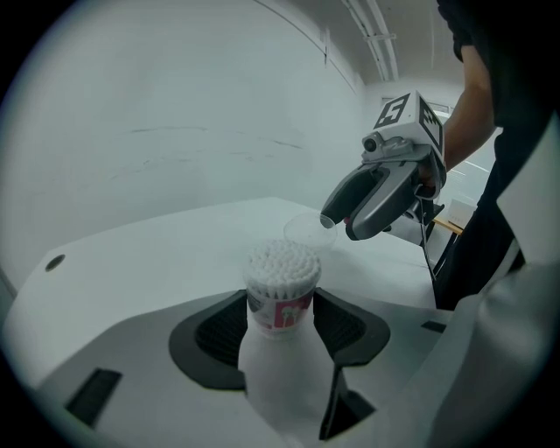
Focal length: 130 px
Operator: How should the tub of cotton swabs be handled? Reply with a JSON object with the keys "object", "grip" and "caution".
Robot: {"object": "tub of cotton swabs", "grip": "hold it gently around the sides", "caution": "keep it upright so the swabs don't spill out"}
Operator: What is the Euclidean distance between the cotton swab container near (281, 294) and point (287, 294), in centimeters? Answer in a sentence.
Robot: The distance of the cotton swab container near (281, 294) from point (287, 294) is about 0.3 centimeters.
Operator: Under 10 centimeters from the camera, the cotton swab container near (281, 294)?
Robot: Yes.
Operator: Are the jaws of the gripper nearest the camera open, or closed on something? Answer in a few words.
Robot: Closed on something
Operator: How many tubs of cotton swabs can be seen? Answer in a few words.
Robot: Just one
